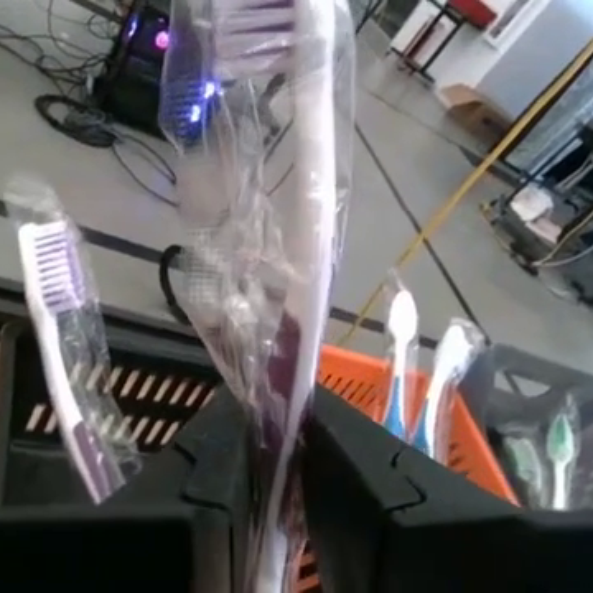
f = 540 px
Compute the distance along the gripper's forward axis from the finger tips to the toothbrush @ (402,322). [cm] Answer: 15.9 cm
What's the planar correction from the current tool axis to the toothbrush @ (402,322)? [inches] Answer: right by 3.3 in, down by 1.9 in
